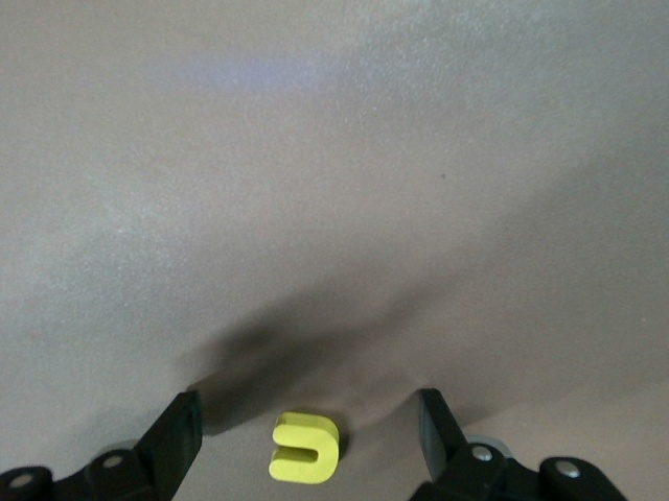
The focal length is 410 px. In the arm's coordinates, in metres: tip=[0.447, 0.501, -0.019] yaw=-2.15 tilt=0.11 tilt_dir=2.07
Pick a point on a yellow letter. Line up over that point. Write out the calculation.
Yellow letter: pixel (305, 458)
Going straight down, the gripper lands at: (310, 399)
Error right in the image ~ 0.000 m
Error up in the image ~ -0.012 m
Image right, in the arm's axes = (cos(yaw), sin(yaw)) = (cos(-2.15), sin(-2.15)) = (-0.547, -0.837)
Image up, in the arm's axes = (-sin(yaw), cos(yaw)) = (0.837, -0.547)
Move = error right * image right + error up * image up = 0.000 * (-0.547, -0.837) + (-0.012) * (0.837, -0.547) = (-0.010, 0.007) m
New position = tip + move = (0.447, 0.501) + (-0.010, 0.007) = (0.437, 0.508) m
Distance to move = sqrt((-0.010)**2 + 0.007**2) = 0.012 m
Lined up already (within 0.02 m)? 0.012 < 0.02, so yes
